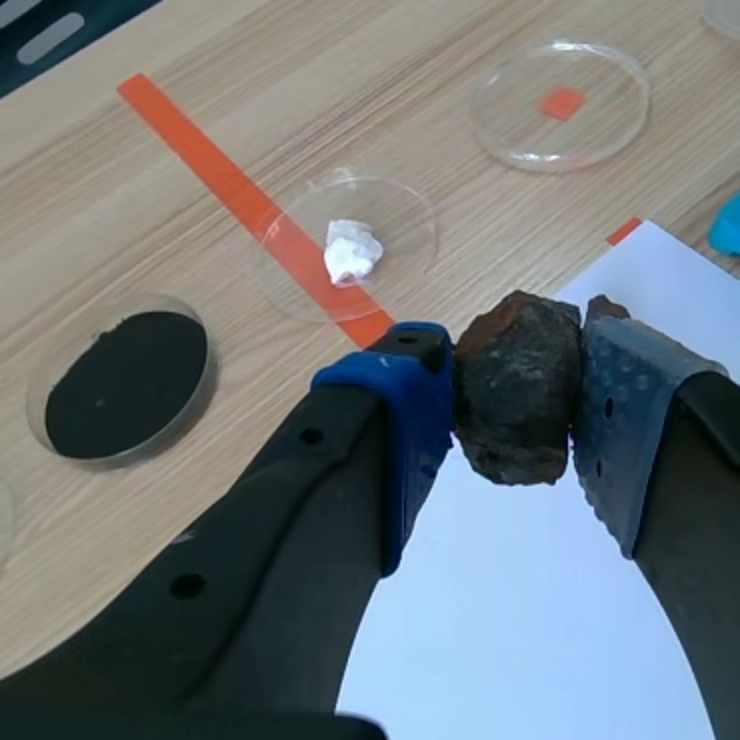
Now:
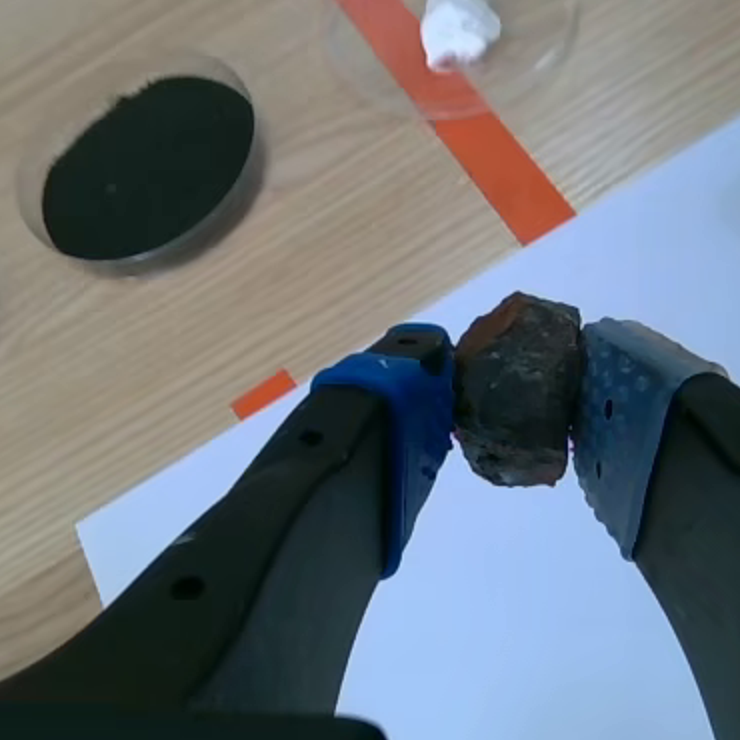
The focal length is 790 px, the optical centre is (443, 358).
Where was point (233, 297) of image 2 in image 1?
[201, 472]
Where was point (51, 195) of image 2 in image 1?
[51, 413]
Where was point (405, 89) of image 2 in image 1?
[317, 301]
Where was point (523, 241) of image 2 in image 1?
hidden
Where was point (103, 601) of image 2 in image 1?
hidden
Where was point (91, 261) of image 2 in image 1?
[87, 460]
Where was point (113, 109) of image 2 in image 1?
[96, 342]
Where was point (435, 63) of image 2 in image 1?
[337, 280]
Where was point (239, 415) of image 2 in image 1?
hidden
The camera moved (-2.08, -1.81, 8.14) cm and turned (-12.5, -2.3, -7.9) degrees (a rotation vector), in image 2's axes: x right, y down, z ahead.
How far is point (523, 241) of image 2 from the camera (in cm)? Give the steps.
In image 1: hidden, so can't triangulate
Depth ≈ 24.5 cm
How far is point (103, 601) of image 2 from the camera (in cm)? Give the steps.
In image 1: hidden, so can't triangulate
Depth ≈ 22.2 cm
